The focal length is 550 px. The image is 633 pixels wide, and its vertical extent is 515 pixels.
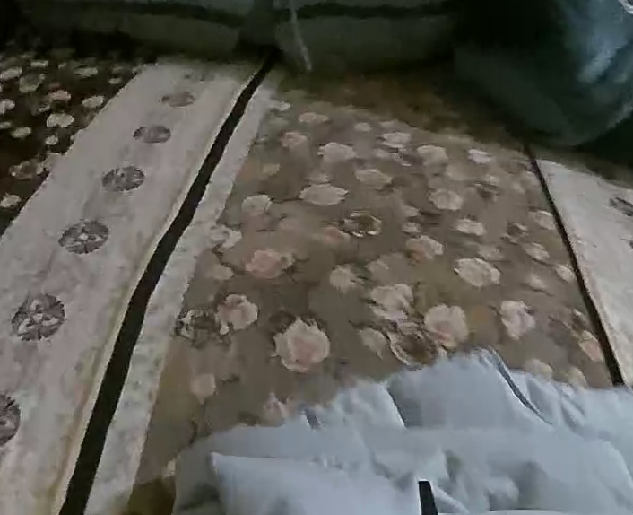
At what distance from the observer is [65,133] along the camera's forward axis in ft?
2.185

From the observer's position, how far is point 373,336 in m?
0.455

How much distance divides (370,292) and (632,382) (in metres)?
0.263

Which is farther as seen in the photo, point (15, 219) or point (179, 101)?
point (179, 101)

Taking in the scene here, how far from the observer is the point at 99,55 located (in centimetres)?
89.0

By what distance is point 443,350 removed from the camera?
1.481 feet

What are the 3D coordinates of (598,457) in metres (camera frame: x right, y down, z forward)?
(0.156, 0.105, 0.267)

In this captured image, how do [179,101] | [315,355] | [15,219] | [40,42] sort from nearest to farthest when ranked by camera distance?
[315,355] → [15,219] → [179,101] → [40,42]

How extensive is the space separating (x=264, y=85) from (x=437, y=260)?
444 mm

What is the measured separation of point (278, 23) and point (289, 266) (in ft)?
1.810

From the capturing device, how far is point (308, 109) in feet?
2.578

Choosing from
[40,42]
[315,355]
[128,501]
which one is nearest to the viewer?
[128,501]

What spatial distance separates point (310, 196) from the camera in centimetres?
60.6

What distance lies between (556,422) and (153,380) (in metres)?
0.296

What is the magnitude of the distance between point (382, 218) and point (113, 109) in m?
0.413

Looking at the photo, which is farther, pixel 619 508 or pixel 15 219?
pixel 15 219

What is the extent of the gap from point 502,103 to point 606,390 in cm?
57.0

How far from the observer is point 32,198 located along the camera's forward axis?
1.824 ft

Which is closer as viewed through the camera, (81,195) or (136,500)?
(136,500)

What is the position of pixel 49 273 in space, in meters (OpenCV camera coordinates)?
(-0.244, 0.004, 0.474)

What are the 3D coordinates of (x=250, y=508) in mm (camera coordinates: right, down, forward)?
(-12, 43, 90)

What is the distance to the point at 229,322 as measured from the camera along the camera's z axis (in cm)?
45.3

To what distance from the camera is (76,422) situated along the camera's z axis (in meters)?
0.363
